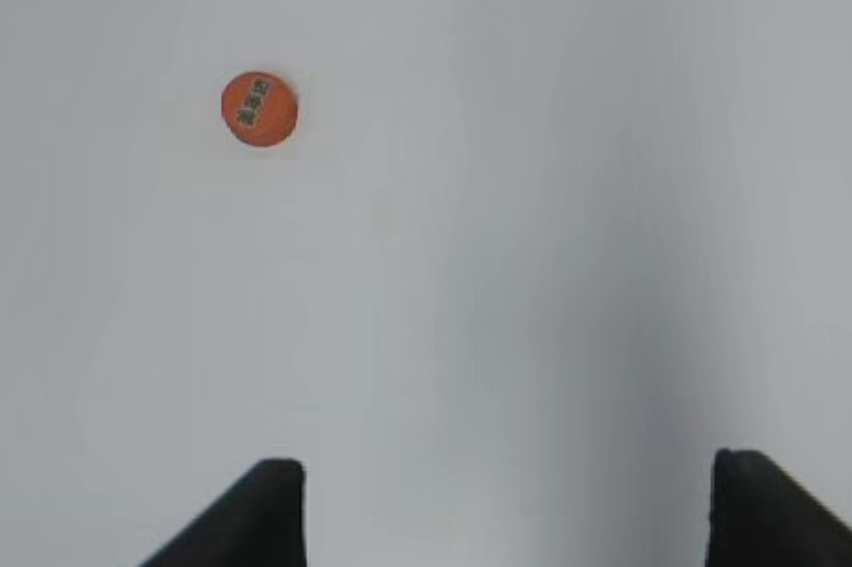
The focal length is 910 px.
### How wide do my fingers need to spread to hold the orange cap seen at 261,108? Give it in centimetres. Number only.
2.9

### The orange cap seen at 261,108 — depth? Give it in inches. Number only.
14.8

